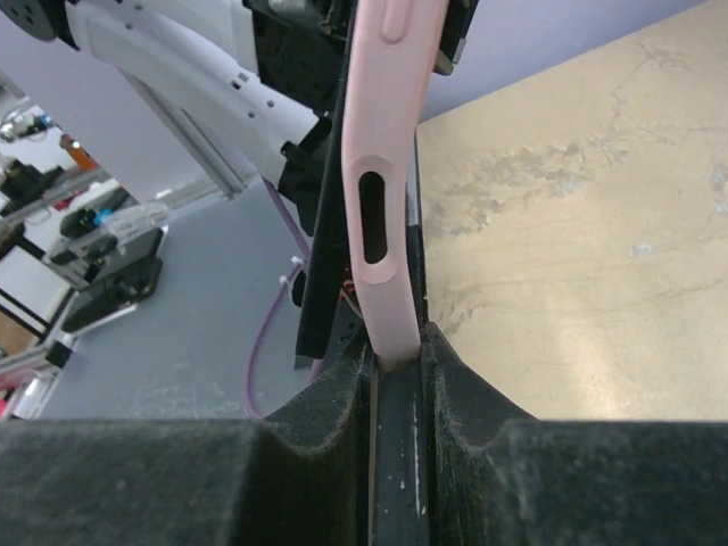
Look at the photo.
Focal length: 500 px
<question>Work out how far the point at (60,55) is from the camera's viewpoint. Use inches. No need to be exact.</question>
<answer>33 inches.</answer>
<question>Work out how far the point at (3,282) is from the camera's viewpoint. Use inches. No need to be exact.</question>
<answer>99 inches.</answer>
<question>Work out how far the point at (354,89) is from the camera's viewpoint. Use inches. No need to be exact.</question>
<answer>3 inches.</answer>
